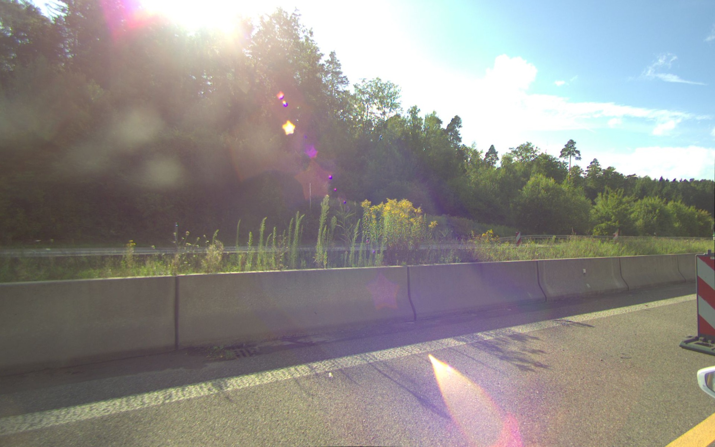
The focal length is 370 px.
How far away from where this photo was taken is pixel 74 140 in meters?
21.2

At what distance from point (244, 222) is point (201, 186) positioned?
3.98m

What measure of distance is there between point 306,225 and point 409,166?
29.0 meters

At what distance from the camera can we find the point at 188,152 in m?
25.7

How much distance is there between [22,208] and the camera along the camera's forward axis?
20947 millimetres

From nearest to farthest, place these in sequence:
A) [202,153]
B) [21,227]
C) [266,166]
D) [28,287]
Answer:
[28,287]
[21,227]
[202,153]
[266,166]

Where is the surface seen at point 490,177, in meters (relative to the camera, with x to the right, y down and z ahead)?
(23.83, -8.48, 66.92)

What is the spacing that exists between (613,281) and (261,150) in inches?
968

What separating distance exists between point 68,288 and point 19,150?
871 inches

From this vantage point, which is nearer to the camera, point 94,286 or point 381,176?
point 94,286

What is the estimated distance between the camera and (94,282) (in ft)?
13.3

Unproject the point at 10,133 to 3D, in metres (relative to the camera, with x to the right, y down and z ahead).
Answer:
(-18.44, -4.71, 19.37)

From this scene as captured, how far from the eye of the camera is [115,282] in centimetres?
411

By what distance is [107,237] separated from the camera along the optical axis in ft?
70.4

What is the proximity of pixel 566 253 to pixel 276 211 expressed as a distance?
854 inches

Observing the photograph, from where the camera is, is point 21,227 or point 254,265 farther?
point 21,227

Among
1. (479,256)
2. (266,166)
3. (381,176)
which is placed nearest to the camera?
(479,256)

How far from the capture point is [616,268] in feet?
31.9

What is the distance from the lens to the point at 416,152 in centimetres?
5784

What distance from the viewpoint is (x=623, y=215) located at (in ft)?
175

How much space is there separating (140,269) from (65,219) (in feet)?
73.4

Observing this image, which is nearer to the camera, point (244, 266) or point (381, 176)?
point (244, 266)

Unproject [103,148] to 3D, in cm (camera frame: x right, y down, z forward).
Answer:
(-1507, -437, 2151)
